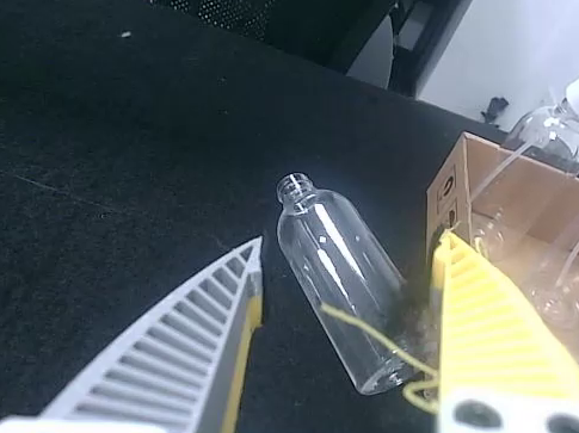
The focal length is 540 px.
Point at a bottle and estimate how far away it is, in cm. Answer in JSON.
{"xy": [343, 267], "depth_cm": 23.1}
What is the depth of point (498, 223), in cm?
33.3
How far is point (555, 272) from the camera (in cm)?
31.6
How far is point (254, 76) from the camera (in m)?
0.40
